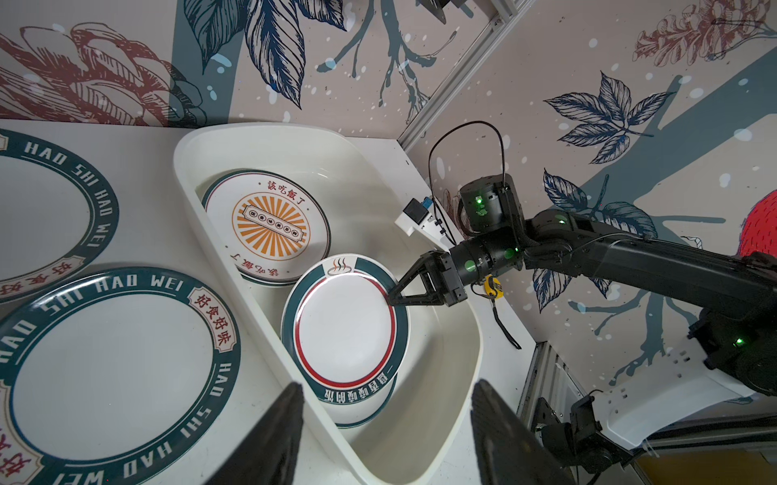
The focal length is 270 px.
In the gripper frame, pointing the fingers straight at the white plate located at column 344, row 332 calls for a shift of 0.058 m left and 0.191 m down.
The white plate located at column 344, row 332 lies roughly 0.296 m from the fingertips.
